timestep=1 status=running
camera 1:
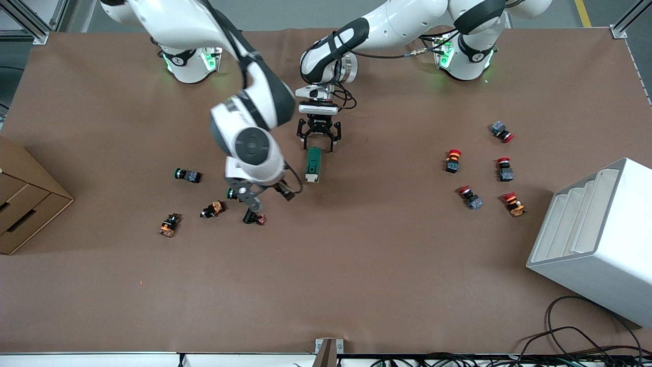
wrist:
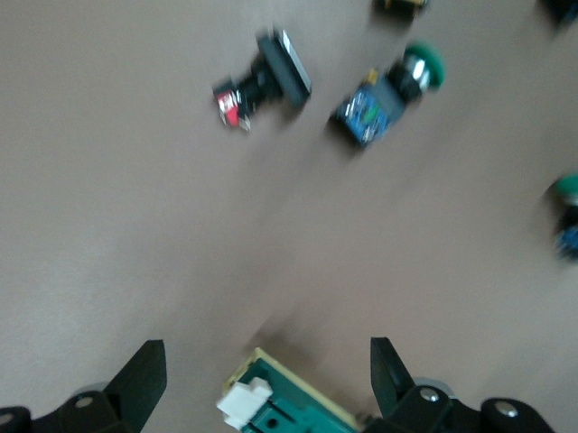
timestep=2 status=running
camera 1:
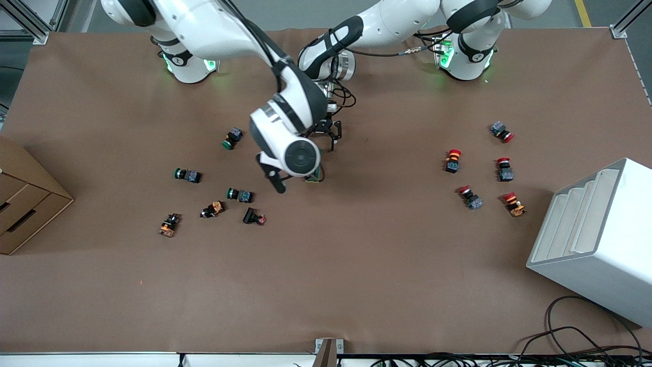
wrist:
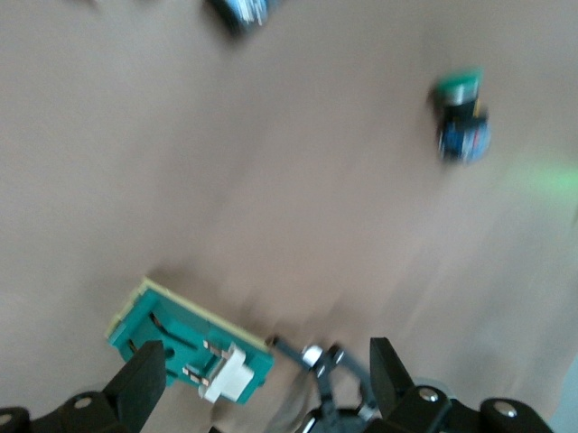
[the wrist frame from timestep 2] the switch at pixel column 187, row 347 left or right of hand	left
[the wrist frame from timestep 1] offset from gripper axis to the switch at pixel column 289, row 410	right by 1.0 centimetres, down by 9.1 centimetres
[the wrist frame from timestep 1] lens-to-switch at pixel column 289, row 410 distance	25.3 centimetres
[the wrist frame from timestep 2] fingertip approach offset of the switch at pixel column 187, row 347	5.9 centimetres
